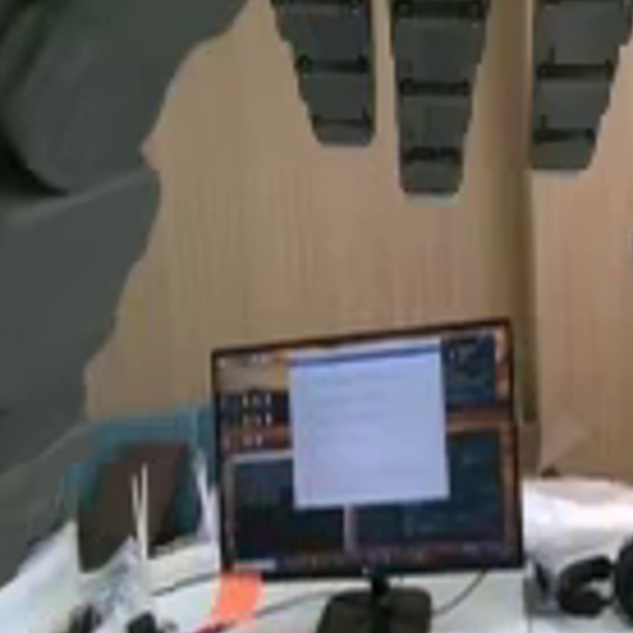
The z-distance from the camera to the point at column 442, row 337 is 106 centimetres.
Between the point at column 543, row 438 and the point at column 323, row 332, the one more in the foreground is the point at column 543, row 438.
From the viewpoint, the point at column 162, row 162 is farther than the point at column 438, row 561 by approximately 180 centimetres.
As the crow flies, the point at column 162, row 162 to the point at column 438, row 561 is 215 centimetres.
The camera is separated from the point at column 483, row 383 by 104 centimetres.
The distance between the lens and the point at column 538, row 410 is 249 centimetres.
